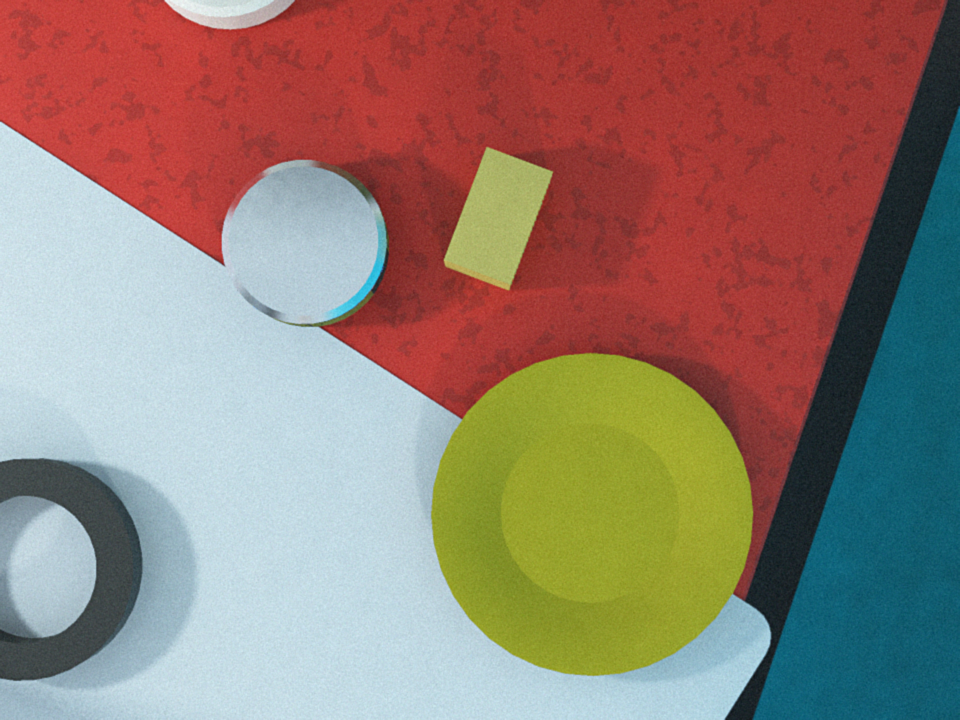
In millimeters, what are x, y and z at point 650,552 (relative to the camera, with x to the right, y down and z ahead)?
(90, 102, 889)

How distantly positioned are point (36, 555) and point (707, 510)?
1.165 feet

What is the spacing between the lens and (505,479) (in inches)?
35.06

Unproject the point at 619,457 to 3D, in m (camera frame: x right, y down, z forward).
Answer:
(0.074, 0.052, 0.891)

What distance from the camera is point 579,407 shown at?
2.914 feet

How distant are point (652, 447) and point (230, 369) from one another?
0.228 m

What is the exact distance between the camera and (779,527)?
5.722 ft

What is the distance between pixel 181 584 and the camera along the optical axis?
89.2 cm

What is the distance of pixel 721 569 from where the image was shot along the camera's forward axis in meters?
0.877

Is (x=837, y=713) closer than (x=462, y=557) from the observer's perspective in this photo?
No

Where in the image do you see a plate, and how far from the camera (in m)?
(592,514), 0.890 m

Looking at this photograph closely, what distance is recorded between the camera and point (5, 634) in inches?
34.85

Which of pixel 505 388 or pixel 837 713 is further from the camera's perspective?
pixel 837 713

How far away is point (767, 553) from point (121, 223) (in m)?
1.012

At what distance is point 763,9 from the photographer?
90.7 centimetres

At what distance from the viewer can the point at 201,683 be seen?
890 millimetres

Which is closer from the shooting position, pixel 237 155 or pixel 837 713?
pixel 237 155

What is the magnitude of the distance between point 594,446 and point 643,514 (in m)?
0.044
